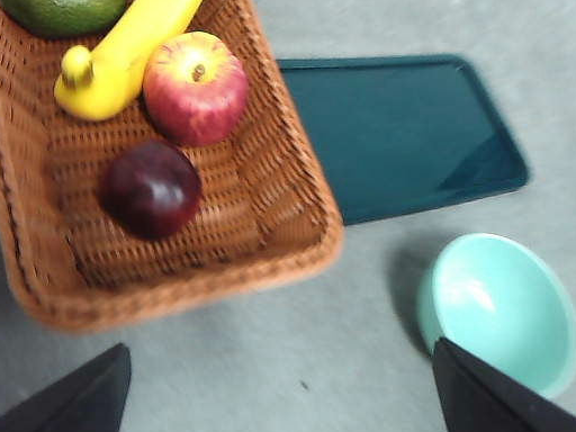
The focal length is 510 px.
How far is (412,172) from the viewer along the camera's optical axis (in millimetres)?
463

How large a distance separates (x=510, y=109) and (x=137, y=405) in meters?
0.476

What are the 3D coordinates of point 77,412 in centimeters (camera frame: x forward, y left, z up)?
(9.4, 3.9, -3.7)

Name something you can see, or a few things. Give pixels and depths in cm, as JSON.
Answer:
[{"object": "red apple", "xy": [195, 88], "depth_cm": 33.0}, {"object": "banana", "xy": [135, 35], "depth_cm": 35.1}, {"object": "plum", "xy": [150, 190], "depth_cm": 29.5}]

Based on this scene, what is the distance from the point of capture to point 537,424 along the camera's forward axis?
0.267ft

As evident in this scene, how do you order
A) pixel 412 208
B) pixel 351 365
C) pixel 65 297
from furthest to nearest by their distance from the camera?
pixel 412 208 → pixel 351 365 → pixel 65 297

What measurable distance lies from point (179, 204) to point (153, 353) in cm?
9.8

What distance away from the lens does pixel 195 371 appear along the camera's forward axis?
1.067 feet

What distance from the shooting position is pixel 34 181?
0.304 metres

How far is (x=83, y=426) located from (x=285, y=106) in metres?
0.296

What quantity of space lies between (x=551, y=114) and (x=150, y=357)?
1.665 ft

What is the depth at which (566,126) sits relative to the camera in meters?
0.583

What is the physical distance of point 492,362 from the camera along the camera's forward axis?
1.329ft

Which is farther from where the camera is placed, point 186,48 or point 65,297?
point 186,48

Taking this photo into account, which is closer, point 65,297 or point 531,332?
point 65,297

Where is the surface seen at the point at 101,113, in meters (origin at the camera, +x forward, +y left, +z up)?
(0.323, 0.117, 0.065)

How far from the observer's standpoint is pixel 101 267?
323 mm

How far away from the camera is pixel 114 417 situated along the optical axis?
0.360 ft
